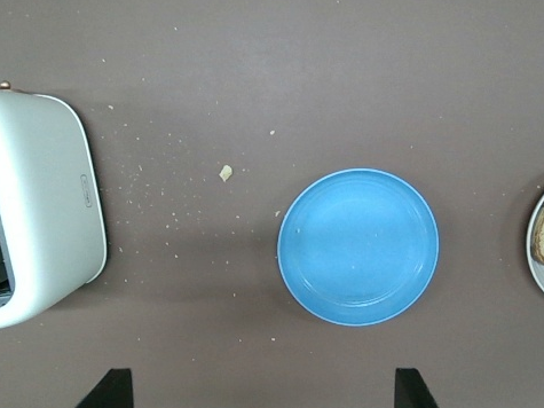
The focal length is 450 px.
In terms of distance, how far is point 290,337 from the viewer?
0.584 metres

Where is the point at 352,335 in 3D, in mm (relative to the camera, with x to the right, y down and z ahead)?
(107, 174, 581)

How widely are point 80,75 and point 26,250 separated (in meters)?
0.236

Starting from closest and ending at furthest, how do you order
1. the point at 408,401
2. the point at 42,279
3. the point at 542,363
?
the point at 408,401 < the point at 42,279 < the point at 542,363

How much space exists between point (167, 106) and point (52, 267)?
0.227m

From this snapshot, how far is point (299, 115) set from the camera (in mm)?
540

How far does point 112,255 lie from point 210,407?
0.244 meters

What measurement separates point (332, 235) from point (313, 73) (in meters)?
0.199

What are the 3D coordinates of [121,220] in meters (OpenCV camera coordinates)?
(-0.188, 0.021, 0.565)

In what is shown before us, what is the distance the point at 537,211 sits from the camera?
1.754ft

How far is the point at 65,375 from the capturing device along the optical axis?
1.966 feet

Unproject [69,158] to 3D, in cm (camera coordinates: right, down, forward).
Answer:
(-21.8, -4.9, 48.8)

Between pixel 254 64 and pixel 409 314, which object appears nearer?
pixel 254 64

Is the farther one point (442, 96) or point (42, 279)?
point (442, 96)

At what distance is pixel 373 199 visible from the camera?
547 mm

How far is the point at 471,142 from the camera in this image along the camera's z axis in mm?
540

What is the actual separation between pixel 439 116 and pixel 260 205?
0.808 feet

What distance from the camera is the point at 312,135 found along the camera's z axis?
21.41 inches

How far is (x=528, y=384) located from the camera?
58.6 cm

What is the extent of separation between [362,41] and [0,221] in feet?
1.391

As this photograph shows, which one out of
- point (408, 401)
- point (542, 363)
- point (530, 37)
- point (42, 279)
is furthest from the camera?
point (542, 363)

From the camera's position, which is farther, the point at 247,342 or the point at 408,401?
the point at 247,342

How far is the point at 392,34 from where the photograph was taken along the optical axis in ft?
1.716
